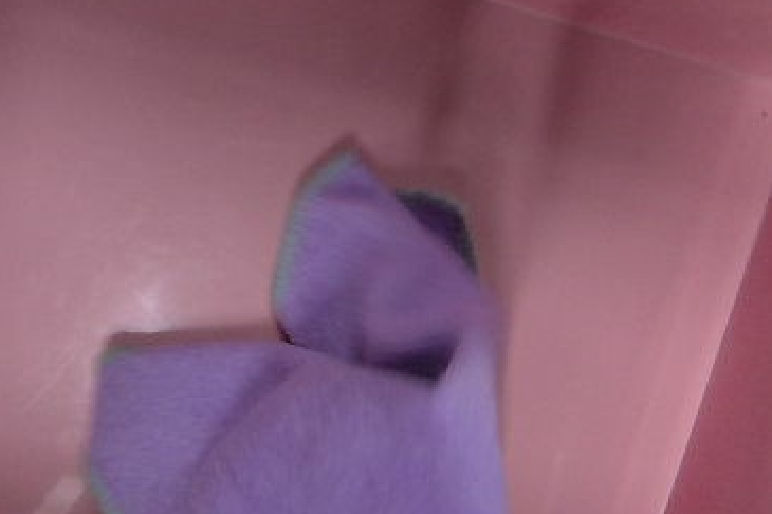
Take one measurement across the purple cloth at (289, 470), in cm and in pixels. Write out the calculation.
Actual size ~ 13.6 cm
Opposite edges: (89, 477), (502, 463)
Size in the image = sqrt((502 - 89)**2 + (477 - 463)**2) = 413 px
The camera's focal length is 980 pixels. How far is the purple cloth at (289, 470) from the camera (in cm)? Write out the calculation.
Distance = focal length * actual size / size in the image = 980 * 13.6 / 413 = 32.3 cm
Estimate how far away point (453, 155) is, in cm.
31.9
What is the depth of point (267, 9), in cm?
30.6
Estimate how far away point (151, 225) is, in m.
0.313
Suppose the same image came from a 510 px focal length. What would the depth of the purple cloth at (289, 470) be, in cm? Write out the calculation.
Distance = focal length * actual size / size in the image = 510 * 13.6 / 413 = 16.8 cm
